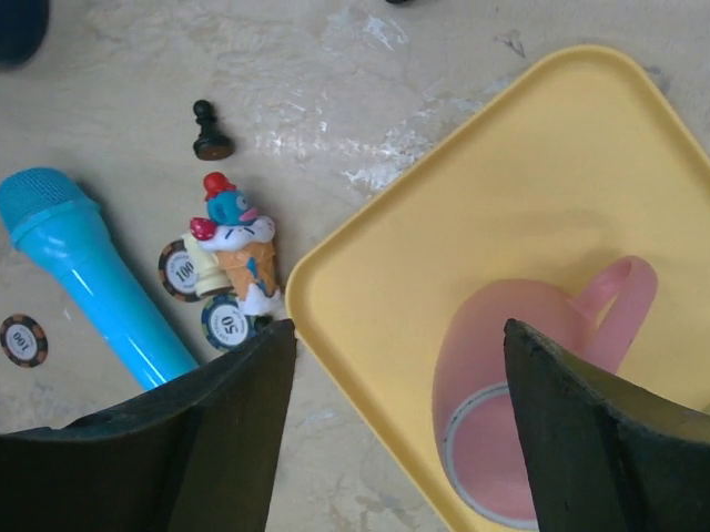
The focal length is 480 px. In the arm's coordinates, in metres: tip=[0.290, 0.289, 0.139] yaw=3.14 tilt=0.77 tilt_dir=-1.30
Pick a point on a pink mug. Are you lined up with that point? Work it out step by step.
Pink mug: at (479, 349)
Spot straight below the gripper: (454, 304)
Error right in the image ≈ 0.021 m
Error up in the image ≈ -0.005 m
Image right, in the arm's axes = (cos(yaw), sin(yaw)) = (cos(3.14), sin(3.14)) = (-1.000, 0.002)
Image up, in the arm's axes = (-sin(yaw), cos(yaw)) = (-0.002, -1.000)
Move = error right × image right + error up × image up = 0.021 × (-1.000, 0.002) + (-0.005) × (-0.002, -1.000) = (-0.021, 0.005) m
Target = tip + move = (0.290, 0.289) + (-0.021, 0.005) = (0.269, 0.294) m
Distance to move = √((-0.021)² + 0.005²) = 0.022 m
Lined up (within 0.02 m)? 0.022 ≥ 0.02, so no
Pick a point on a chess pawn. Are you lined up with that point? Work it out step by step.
Chess pawn: at (211, 133)
Spot straight below the gripper: (454, 304)
Error right in the image ≈ -0.134 m
Error up in the image ≈ 0.095 m
Image right, in the arm's axes = (cos(yaw), sin(yaw)) = (cos(3.14), sin(3.14)) = (-1.000, 0.002)
Image up, in the arm's axes = (-sin(yaw), cos(yaw)) = (-0.002, -1.000)
Move = error right × image right + error up × image up = -0.134 × (-1.000, 0.002) + 0.095 × (-0.002, -1.000) = (0.134, -0.095) m
Target = tip + move = (0.290, 0.289) + (0.134, -0.095) = (0.424, 0.194) m
Distance to move = √(0.134² + (-0.095)²) = 0.164 m
Lined up (within 0.02 m)? 0.164 ≥ 0.02, so no
